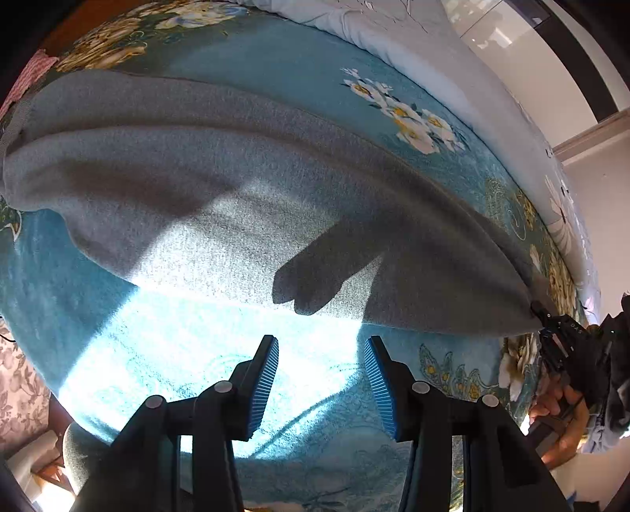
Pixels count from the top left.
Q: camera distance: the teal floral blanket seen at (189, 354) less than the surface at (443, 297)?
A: Yes
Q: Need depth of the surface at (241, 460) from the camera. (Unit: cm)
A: Approximately 14.0 cm
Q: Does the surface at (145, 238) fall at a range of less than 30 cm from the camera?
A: Yes
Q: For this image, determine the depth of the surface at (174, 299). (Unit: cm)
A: Approximately 15.0 cm
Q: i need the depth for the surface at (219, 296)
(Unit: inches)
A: Approximately 6.0 in
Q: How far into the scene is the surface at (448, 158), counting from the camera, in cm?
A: Approximately 29.1 cm
